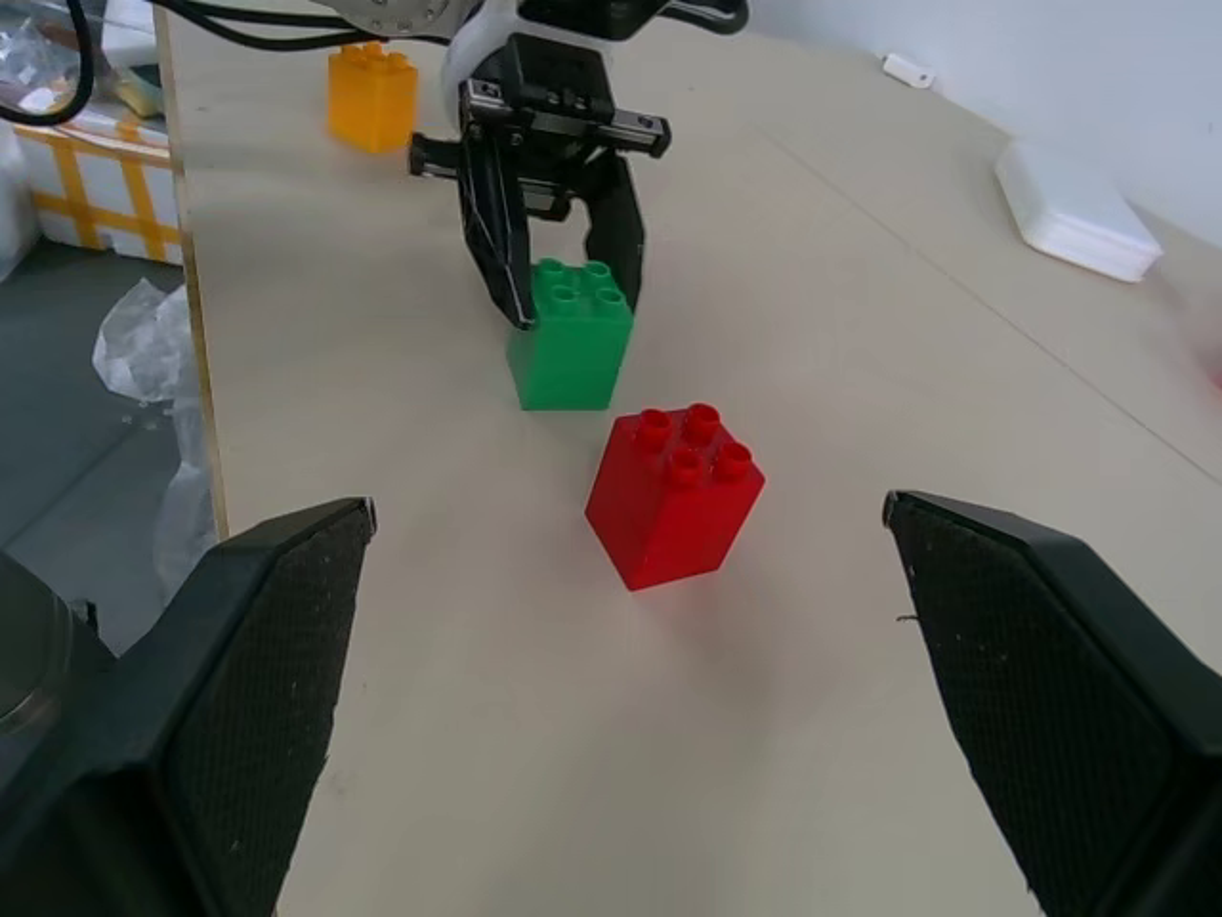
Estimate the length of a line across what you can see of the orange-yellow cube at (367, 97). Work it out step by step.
Real size ≈ 4.0 cm
Opposite edges: (329, 97), (415, 97)
Apparent size = 415 - 329 = 86 px
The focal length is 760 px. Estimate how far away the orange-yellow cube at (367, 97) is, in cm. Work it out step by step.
Depth = focal length * real size / apparent size = 760 * 4.0 / 86 = 35.3 cm
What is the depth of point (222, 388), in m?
0.229
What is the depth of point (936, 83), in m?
0.866
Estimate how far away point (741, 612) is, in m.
0.212
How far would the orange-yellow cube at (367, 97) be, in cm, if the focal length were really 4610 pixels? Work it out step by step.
Depth = focal length * real size / apparent size = 4610 * 4.0 / 86 = 214.4 cm
